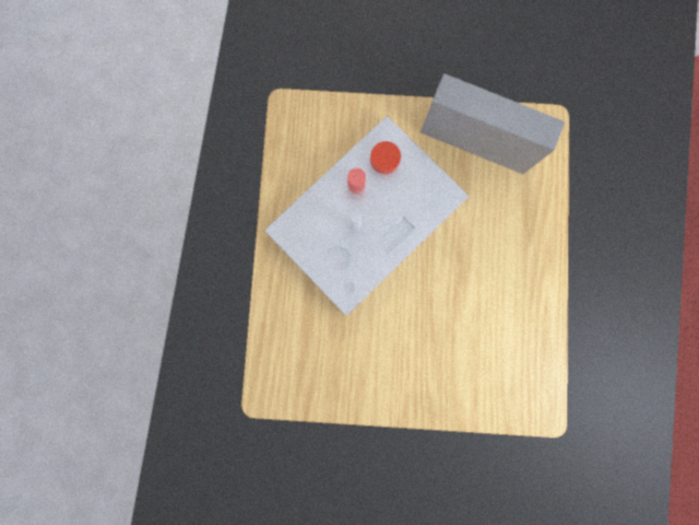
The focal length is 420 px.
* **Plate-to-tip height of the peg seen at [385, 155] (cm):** 1 centimeter
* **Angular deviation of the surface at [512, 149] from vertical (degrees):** 0°
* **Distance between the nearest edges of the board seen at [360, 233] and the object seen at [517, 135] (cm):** 2 centimeters
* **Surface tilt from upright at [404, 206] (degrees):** 90°
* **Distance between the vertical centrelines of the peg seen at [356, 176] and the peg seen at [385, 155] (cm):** 4 centimeters
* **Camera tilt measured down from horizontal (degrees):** 84°
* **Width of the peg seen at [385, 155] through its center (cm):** 3 centimeters
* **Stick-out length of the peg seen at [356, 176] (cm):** 3 centimeters
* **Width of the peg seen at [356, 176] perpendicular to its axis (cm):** 2 centimeters
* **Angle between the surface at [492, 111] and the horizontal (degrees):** 0°
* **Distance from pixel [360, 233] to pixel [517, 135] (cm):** 18 centimeters
